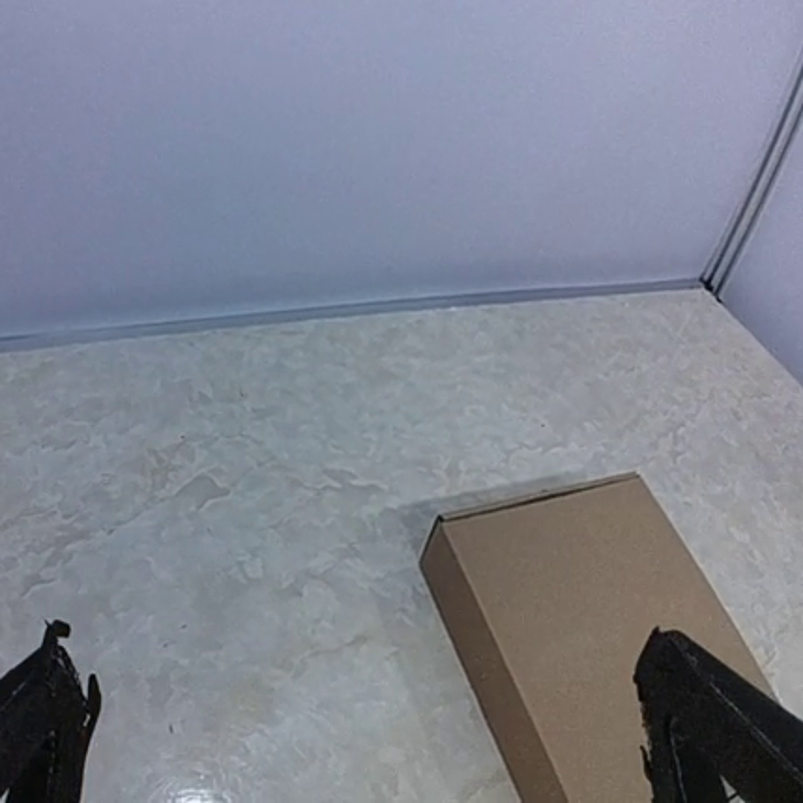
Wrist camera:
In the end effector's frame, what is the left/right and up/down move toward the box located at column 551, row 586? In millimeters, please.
right: 131 mm, down: 228 mm
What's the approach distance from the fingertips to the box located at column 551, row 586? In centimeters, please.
23.4 cm
